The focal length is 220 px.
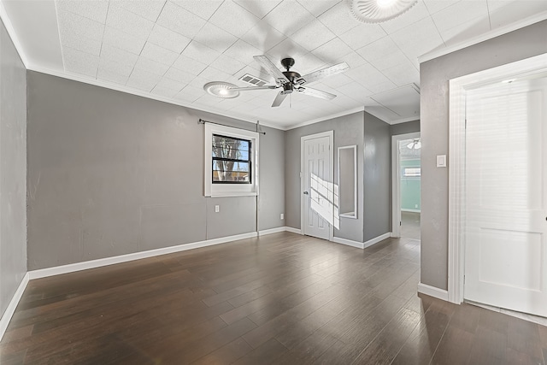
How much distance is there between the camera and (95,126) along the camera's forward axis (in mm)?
3156

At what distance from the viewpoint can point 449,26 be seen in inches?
79.5

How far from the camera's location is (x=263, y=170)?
527cm

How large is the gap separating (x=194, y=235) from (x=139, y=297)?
1.78 meters

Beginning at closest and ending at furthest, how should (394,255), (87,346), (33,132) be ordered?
(87,346) < (33,132) < (394,255)

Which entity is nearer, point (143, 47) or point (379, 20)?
point (379, 20)

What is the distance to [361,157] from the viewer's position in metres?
4.25

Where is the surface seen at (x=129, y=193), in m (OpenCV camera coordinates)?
(-2.23, 0.17, 3.44)

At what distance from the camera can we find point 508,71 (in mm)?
1998

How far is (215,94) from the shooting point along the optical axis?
11.4 feet

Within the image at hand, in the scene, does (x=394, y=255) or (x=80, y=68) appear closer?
(x=80, y=68)

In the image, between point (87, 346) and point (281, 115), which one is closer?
point (87, 346)

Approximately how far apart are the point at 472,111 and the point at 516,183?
2.59 feet

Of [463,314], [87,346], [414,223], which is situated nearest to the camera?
[87,346]

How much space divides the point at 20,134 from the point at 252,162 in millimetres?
3515

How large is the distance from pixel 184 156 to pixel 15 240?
7.50 feet

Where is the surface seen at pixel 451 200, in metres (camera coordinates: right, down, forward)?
(1.83, 0.18, 2.28)

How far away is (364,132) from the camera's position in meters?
4.25

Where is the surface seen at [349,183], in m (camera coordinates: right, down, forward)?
(1.59, 0.02, 4.68)

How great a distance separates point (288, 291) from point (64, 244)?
9.74 ft

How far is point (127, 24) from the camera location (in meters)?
2.02

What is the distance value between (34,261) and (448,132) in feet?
16.4

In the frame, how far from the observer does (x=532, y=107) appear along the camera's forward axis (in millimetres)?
1992
